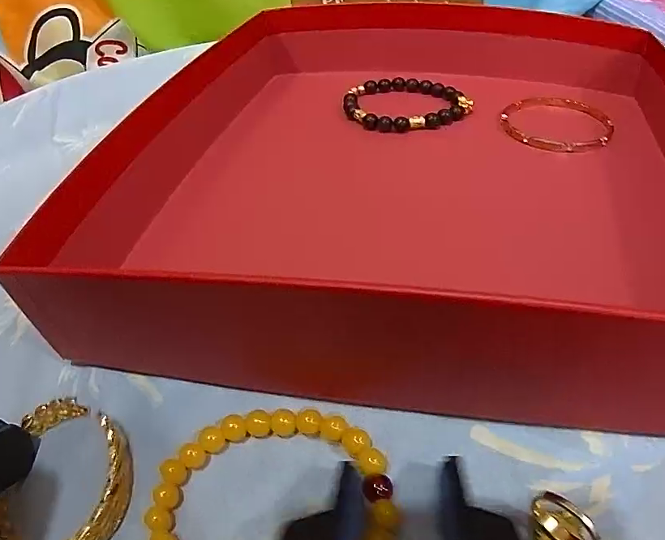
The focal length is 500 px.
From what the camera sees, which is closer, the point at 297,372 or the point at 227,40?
the point at 297,372

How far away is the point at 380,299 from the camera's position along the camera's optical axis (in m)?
0.100

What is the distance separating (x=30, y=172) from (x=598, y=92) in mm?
377

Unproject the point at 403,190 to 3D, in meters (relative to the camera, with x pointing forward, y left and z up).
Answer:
(0.207, -0.029, 0.033)

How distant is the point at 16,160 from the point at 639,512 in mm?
433

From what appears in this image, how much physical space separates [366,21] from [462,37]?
0.193ft

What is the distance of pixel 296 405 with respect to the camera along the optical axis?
0.461 ft

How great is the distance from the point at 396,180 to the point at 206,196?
8.6cm

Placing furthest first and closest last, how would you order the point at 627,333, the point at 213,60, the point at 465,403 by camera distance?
1. the point at 213,60
2. the point at 465,403
3. the point at 627,333

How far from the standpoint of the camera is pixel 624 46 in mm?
242

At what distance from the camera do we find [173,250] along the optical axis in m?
0.201

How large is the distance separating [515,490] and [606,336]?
0.162 ft

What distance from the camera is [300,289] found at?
104 mm

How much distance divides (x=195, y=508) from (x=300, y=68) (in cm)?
27.7

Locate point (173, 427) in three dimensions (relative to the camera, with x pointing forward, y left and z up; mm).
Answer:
(142, 49, -46)

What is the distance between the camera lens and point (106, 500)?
12.3 centimetres

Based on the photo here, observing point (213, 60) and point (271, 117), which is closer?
point (213, 60)

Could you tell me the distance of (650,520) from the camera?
3.83 inches

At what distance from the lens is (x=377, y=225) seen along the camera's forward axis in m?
0.192

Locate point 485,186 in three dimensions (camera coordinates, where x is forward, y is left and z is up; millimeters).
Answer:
(203, -63, 36)

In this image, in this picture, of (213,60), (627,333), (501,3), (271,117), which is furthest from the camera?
(501,3)

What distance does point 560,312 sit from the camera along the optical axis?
3.50 inches

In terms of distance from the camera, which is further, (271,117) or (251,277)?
(271,117)
